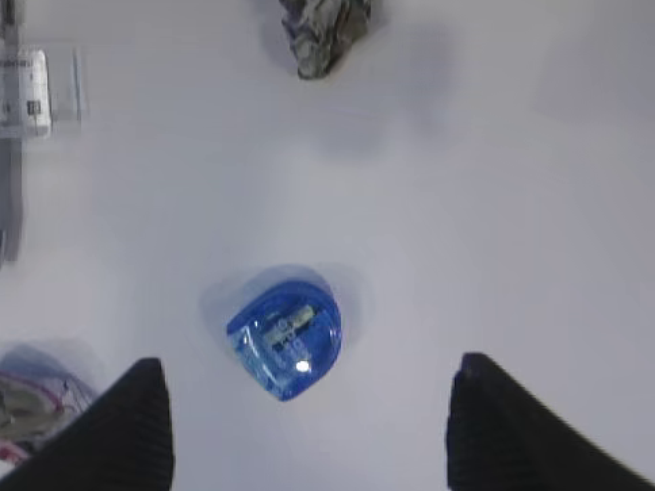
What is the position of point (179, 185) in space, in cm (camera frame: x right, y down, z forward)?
(-5.7, -2.3, 25.2)

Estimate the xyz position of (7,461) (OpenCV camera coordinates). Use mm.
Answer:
(-123, 83, 257)

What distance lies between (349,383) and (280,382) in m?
0.031

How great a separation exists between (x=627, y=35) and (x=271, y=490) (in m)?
0.220

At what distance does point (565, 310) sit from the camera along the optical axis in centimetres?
25.8

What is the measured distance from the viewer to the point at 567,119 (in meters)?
0.247

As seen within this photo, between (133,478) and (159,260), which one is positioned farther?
(159,260)

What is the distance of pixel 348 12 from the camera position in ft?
0.740

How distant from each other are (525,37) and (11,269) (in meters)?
0.213

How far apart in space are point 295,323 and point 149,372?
13.7 cm

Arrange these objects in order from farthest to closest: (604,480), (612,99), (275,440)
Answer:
(275,440)
(612,99)
(604,480)

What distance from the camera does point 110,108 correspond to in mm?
248

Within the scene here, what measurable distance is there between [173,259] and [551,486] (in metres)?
0.199

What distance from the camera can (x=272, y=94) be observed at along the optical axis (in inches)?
9.72

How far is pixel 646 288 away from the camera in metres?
0.256

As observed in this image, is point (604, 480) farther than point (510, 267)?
No

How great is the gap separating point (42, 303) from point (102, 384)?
40 mm

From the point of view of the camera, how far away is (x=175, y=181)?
252mm

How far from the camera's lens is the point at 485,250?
0.836ft

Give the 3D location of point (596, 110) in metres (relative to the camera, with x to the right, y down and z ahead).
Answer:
(0.098, -0.050, 0.247)

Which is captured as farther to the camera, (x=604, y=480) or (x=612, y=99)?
(x=612, y=99)

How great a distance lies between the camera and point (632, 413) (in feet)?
0.865

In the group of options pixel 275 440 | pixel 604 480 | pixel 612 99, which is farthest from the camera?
pixel 275 440
